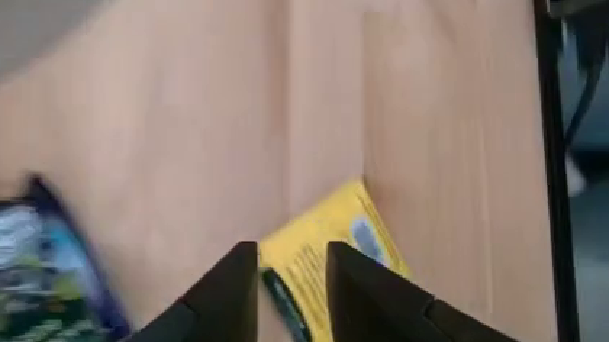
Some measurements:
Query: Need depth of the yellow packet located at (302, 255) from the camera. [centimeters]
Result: It's about 22.7 cm away.
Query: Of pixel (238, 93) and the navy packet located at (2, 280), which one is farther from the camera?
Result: Pixel (238, 93) is deeper.
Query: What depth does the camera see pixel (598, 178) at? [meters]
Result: 0.353 m or so.
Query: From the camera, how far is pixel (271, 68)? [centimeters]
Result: I'd say 24.0 cm.
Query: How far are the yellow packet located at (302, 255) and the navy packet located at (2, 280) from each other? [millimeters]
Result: Looks like 128 mm.
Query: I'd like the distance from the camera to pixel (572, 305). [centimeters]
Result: That's 32.9 cm.
